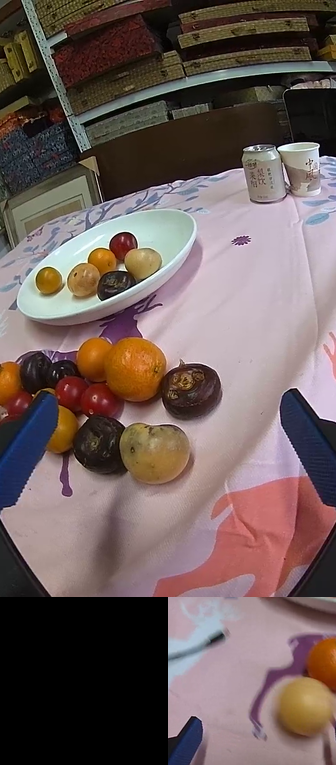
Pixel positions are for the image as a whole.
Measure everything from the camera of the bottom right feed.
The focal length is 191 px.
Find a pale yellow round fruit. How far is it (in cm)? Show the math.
Position in the image: (304, 706)
Edges: (276, 699), (333, 714)
Size in the image = √((333 - 276)² + (714 - 699)²) = 59 px
True size ≈ 4.1 cm
Depth = focal length · true size / size in the image = 191 · 4.1 / 59 = 13.3 cm
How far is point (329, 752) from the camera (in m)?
0.126
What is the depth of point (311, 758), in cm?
12.4
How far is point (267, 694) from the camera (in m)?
0.162
